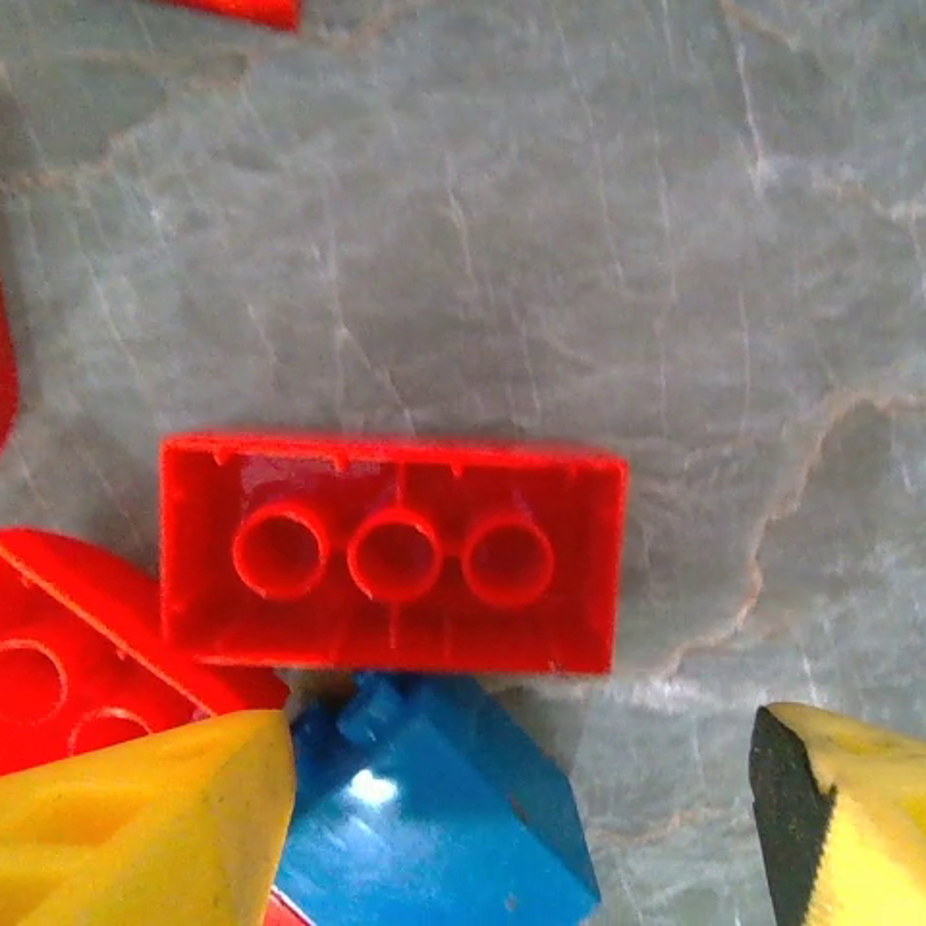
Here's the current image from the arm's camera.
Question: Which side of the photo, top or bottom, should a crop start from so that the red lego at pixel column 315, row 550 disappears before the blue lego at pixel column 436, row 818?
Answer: top

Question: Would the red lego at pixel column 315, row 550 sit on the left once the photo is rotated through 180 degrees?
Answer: no

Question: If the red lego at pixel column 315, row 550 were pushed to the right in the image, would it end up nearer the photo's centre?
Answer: yes

